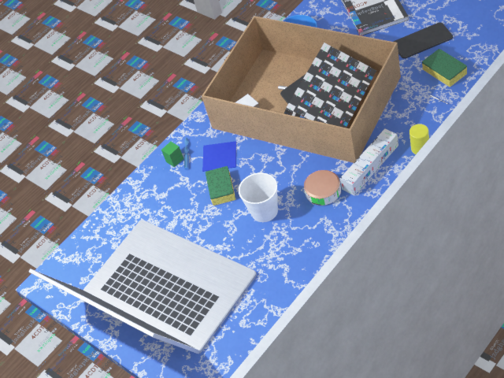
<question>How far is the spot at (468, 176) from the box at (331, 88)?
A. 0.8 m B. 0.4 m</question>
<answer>B</answer>
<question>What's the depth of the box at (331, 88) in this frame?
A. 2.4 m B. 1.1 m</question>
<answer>A</answer>
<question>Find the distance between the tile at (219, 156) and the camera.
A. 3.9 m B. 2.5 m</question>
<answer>B</answer>
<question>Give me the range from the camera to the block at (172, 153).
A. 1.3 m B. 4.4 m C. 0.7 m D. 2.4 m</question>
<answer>D</answer>
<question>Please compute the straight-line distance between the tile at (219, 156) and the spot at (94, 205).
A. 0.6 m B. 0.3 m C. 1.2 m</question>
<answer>C</answer>
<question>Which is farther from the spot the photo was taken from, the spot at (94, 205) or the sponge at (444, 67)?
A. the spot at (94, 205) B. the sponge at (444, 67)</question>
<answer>A</answer>
